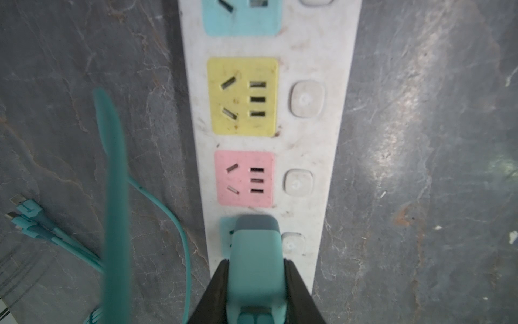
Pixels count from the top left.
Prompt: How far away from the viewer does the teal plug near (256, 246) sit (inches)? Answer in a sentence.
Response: The teal plug near (256, 246) lies at roughly 3.5 in from the camera.

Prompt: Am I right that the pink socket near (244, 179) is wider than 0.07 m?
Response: No

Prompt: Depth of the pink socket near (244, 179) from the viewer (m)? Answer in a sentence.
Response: The depth of the pink socket near (244, 179) is 0.105 m.

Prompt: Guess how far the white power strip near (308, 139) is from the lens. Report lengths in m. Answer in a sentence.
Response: The range from the camera to the white power strip near (308, 139) is 0.094 m.

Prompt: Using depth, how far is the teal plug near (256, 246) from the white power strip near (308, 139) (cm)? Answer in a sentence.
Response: The estimated distance from the white power strip near (308, 139) to the teal plug near (256, 246) is 5.7 cm.

